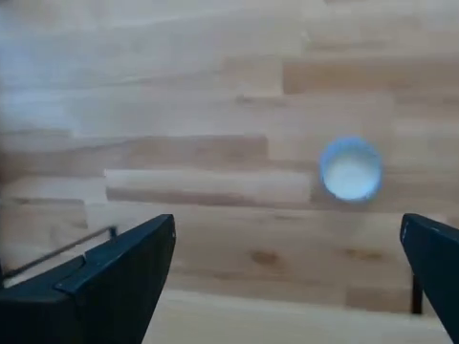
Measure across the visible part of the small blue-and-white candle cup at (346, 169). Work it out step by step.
True span ≈ 6.1 cm
Edges: (319, 169), (382, 169)
Span in pixels = 382 − 319 = 63 px
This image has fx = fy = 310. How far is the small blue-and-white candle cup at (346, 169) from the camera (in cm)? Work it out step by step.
Distance from the camera = focal length × true span / span in pixels = 310 × 6.1 / 63 = 30.0 cm
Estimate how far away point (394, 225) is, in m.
0.345
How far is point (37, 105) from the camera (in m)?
0.430
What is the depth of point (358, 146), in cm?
30.9
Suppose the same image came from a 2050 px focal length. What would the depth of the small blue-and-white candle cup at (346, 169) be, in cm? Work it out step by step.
Distance from the camera = focal length × true span / span in pixels = 2050 × 6.1 / 63 = 198.5 cm
